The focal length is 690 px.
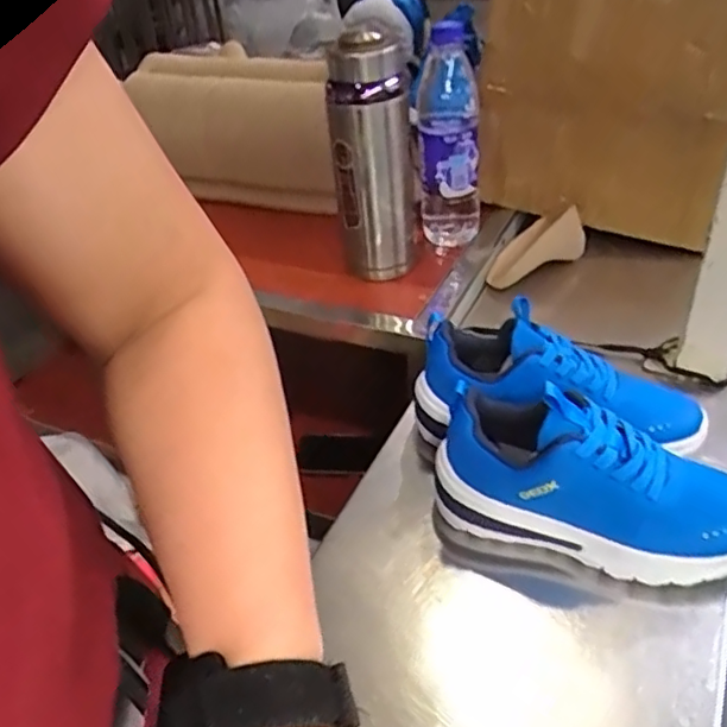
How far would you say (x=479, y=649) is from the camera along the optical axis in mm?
439

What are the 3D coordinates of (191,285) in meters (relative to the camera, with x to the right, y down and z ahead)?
(-0.072, -0.033, 0.292)

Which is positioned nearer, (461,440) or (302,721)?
(302,721)

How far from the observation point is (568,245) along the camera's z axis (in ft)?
2.587

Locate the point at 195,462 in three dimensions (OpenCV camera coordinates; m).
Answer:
(-0.062, 0.037, 0.256)

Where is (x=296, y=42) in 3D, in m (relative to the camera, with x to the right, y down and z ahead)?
(-0.206, -0.985, 2.118)

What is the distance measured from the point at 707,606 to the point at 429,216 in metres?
0.504

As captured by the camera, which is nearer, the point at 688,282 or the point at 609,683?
the point at 609,683

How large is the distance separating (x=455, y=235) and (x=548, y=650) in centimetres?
51.1

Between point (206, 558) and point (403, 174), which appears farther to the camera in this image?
point (403, 174)

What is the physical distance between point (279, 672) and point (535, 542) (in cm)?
29.2

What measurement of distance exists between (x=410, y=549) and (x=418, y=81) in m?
0.477

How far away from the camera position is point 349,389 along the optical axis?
770mm

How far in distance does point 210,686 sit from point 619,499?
302 mm

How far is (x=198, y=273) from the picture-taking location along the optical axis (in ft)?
0.971

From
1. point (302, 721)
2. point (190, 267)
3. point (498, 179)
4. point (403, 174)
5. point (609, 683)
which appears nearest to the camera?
point (302, 721)

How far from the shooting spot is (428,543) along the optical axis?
19.75 inches

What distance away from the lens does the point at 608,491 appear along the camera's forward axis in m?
0.441

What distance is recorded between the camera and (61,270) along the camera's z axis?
0.250 metres

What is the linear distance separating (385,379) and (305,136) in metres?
0.314

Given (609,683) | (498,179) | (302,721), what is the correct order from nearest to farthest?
(302,721) < (609,683) < (498,179)

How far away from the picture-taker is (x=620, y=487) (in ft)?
1.446

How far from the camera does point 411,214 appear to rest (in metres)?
0.731
